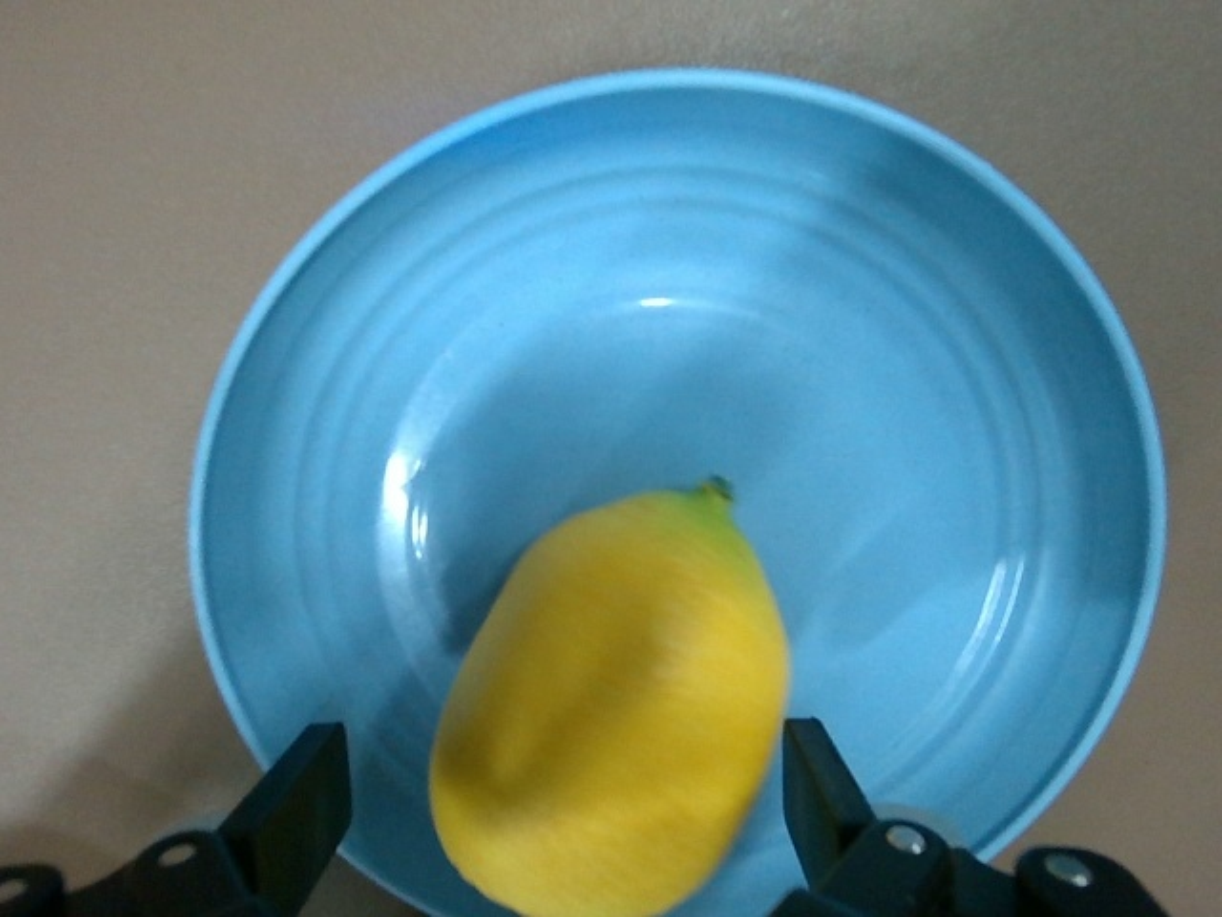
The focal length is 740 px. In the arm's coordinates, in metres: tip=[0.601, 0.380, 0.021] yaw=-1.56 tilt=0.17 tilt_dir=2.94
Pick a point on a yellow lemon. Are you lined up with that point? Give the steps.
Yellow lemon: pixel (611, 709)
Where the gripper would land: (566, 730)
Gap right in the image ≈ 0.011 m
Gap up in the image ≈ 0.024 m
Image right, in the arm's axes = (cos(yaw), sin(yaw)) = (cos(-1.56), sin(-1.56)) = (0.011, -1.000)
Image up, in the arm's axes = (-sin(yaw), cos(yaw)) = (1.000, 0.011)
Move = gap right × image right + gap up × image up = 0.011 × (0.011, -1.000) + 0.024 × (1.000, 0.011) = (0.024, -0.011) m
Goal = tip + move = (0.601, 0.380) + (0.024, -0.011) = (0.625, 0.369) m
Distance to move = √(0.024² + (-0.011)²) = 0.026 m
Lined up (within 0.02 m)? 0.026 ≥ 0.02, so no
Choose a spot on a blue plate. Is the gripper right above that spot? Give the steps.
Blue plate: pixel (898, 440)
Where the gripper would land: (566, 730)
Gap right in the image ≈ 0.075 m
Gap up in the image ≈ 0.061 m
Image right, in the arm's axes = (cos(yaw), sin(yaw)) = (cos(-1.56), sin(-1.56)) = (0.011, -1.000)
Image up, in the arm's axes = (-sin(yaw), cos(yaw)) = (1.000, 0.011)
Move = gap right × image right + gap up × image up = 0.075 × (0.011, -1.000) + 0.061 × (1.000, 0.011) = (0.062, -0.074) m
Goal = tip + move = (0.601, 0.380) + (0.062, -0.074) = (0.663, 0.306) m
Distance to move = √(0.062² + (-0.074)²) = 0.097 m
Lined up (within 0.02 m)? 0.097 ≥ 0.02, so no
